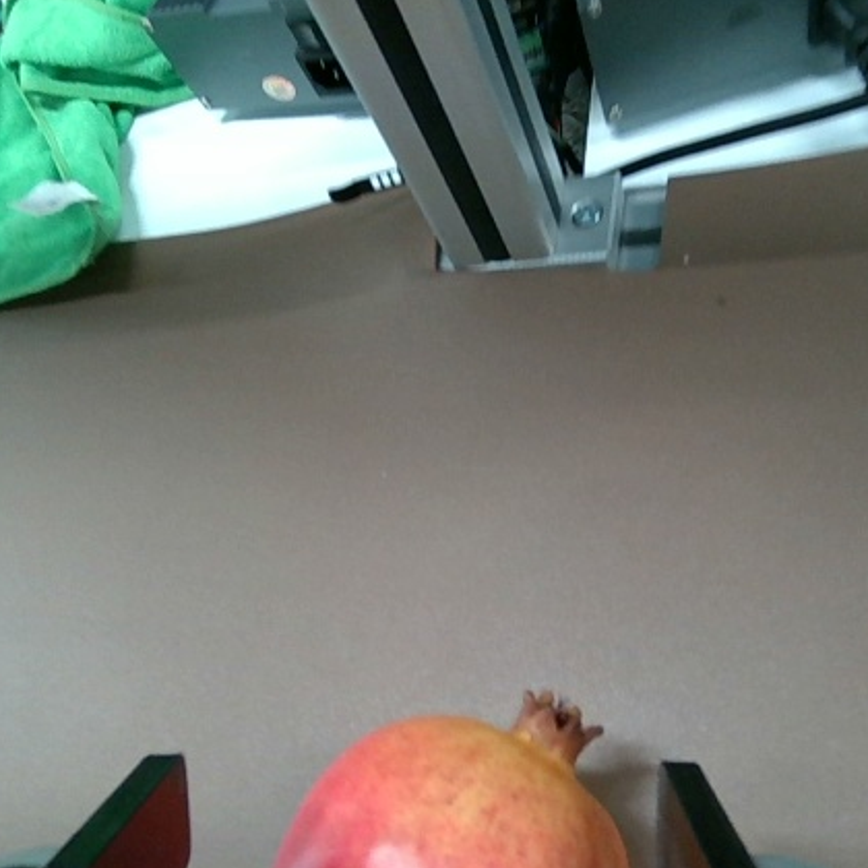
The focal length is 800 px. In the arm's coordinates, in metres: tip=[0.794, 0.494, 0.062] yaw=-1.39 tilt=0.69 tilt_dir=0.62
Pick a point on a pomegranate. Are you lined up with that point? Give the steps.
Pomegranate: pixel (447, 854)
Spot straight below the gripper: (430, 777)
Error right in the image ≈ 0.009 m
Error up in the image ≈ -0.016 m
Image right, in the arm's axes = (cos(yaw), sin(yaw)) = (cos(-1.39), sin(-1.39)) = (0.180, -0.984)
Image up, in the arm's axes = (-sin(yaw), cos(yaw)) = (0.984, 0.180)
Move = error right · image right + error up · image up = 0.009 · (0.180, -0.984) + (-0.016) · (0.984, 0.180) = (-0.014, -0.012) m
New position = tip + move = (0.794, 0.494) + (-0.014, -0.012) = (0.780, 0.482) m
Distance to move = √((-0.014)² + (-0.012)²) = 0.018 m
Lined up (within 0.02 m)? 0.018 < 0.02, so yes
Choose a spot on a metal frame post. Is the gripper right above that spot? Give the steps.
Metal frame post: pixel (478, 133)
Spot straight below the gripper: (430, 777)
Error right in the image ≈ 0.015 m
Error up in the image ≈ 0.184 m
Image right, in the arm's axes = (cos(yaw), sin(yaw)) = (cos(-1.39), sin(-1.39)) = (0.180, -0.984)
Image up, in the arm's axes = (-sin(yaw), cos(yaw)) = (0.984, 0.180)
Move = error right · image right + error up · image up = 0.015 · (0.180, -0.984) + 0.184 · (0.984, 0.180) = (0.184, 0.018) m
New position = tip + move = (0.794, 0.494) + (0.184, 0.018) = (0.978, 0.512) m
Distance to move = √(0.184² + 0.018²) = 0.185 m
Lined up (within 0.02 m)? 0.185 ≥ 0.02, so no
